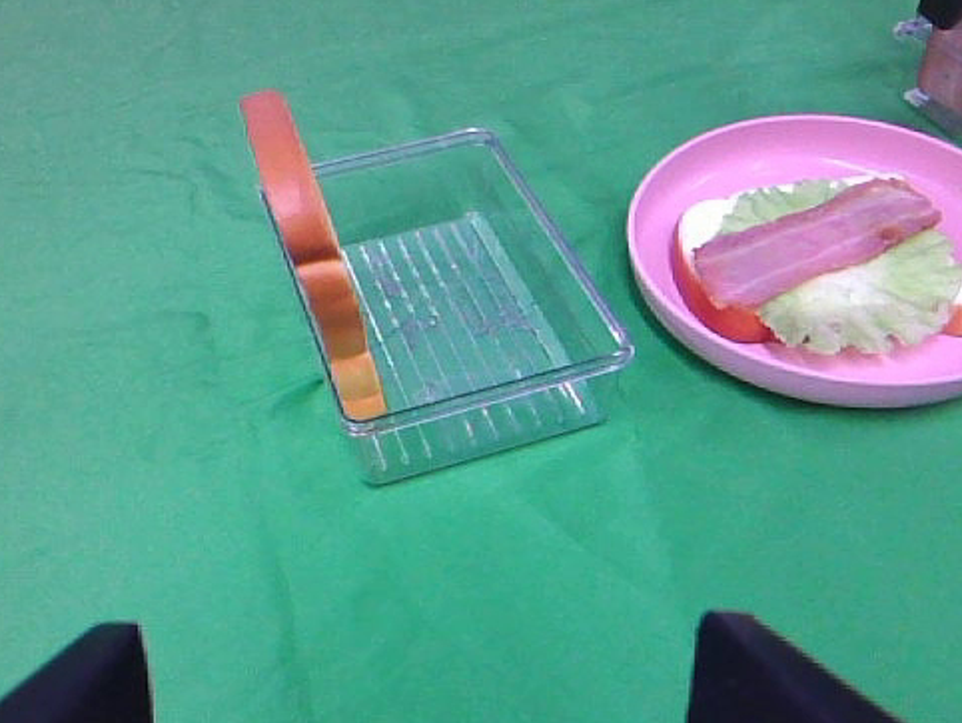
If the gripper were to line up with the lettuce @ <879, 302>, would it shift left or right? Right
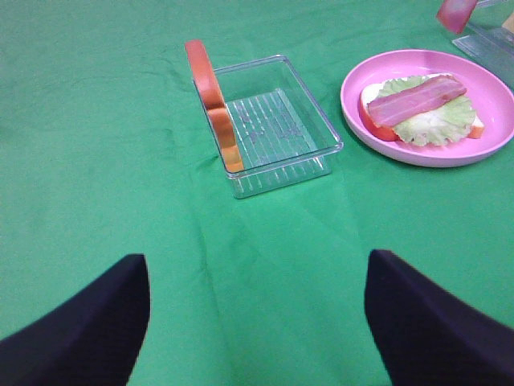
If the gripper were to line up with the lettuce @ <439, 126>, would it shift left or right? Right
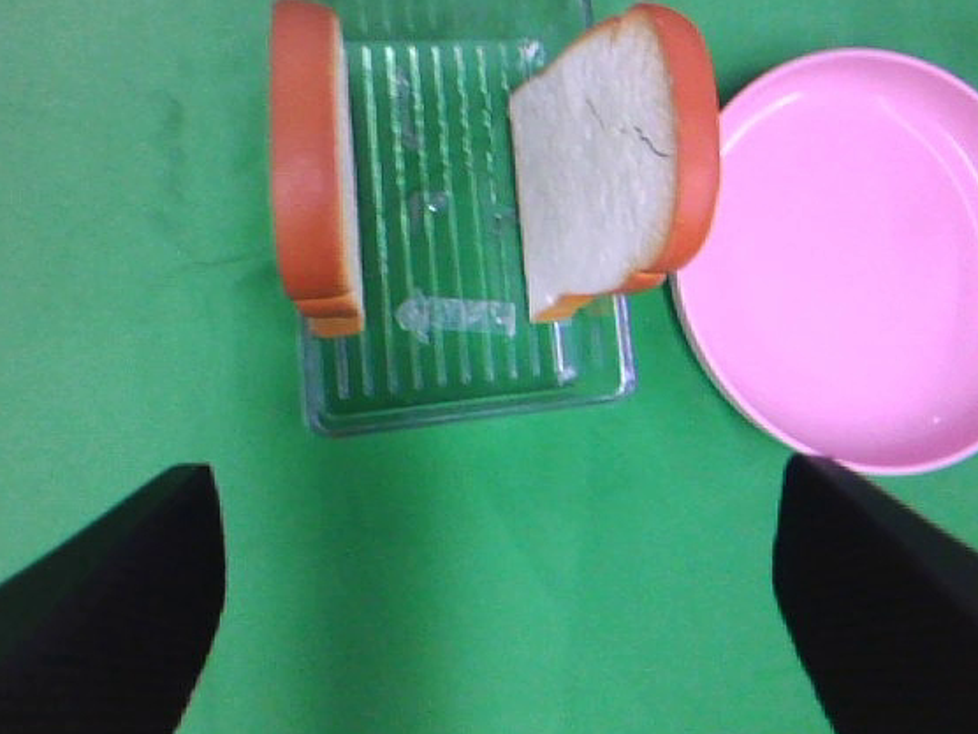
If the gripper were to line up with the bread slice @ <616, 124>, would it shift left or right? Right
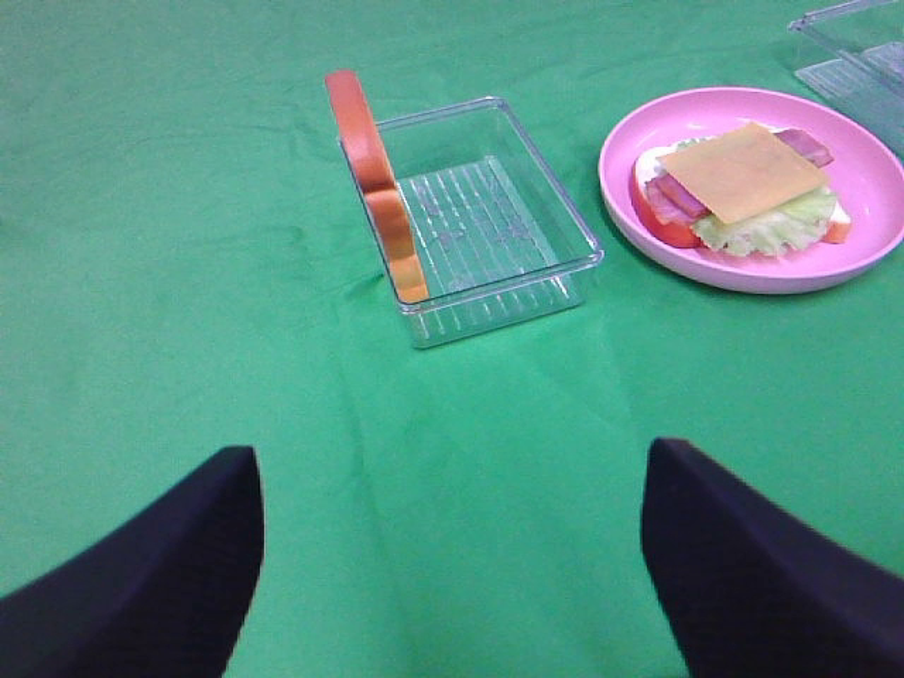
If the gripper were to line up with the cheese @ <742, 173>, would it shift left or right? Right
